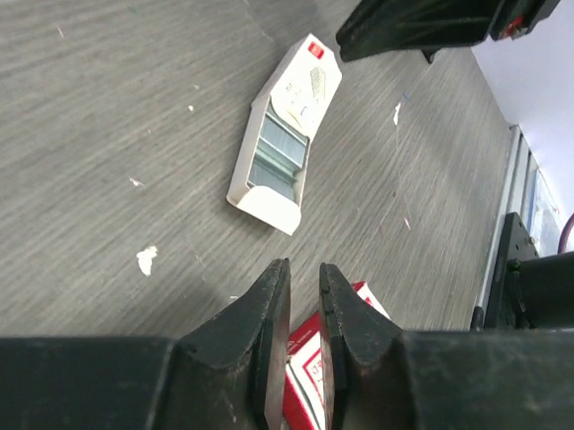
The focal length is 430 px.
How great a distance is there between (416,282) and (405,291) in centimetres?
1.6

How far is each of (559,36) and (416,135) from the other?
0.331 metres

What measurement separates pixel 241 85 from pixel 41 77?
0.088m

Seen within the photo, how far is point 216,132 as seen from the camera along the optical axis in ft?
0.609

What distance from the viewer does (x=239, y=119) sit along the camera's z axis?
198 millimetres

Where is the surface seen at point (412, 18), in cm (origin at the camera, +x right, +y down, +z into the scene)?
(6.4, -9.9, 21.3)

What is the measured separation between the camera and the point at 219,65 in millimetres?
198

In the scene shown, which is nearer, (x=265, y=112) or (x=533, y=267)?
(x=265, y=112)

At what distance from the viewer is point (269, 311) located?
9.6 cm

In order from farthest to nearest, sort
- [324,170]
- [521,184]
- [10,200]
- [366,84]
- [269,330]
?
1. [521,184]
2. [366,84]
3. [324,170]
4. [10,200]
5. [269,330]

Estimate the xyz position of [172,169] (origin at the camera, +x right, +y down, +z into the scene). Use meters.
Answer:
(-0.043, -0.017, 0.164)

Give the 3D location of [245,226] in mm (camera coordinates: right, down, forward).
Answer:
(-17, 5, 182)

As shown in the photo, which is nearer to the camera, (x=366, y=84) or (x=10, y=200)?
(x=10, y=200)

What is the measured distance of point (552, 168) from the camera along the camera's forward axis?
0.599m

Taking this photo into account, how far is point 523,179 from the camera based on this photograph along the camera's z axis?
52.7 centimetres

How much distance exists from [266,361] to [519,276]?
13.36 inches

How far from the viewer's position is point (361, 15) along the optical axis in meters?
0.226

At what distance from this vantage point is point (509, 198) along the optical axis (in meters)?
0.462

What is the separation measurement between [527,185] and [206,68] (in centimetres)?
48.6

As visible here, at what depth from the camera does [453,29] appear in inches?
8.93

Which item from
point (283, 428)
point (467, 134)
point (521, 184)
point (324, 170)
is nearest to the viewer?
point (283, 428)

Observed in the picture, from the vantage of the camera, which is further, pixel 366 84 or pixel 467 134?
pixel 467 134

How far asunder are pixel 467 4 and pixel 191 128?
151mm
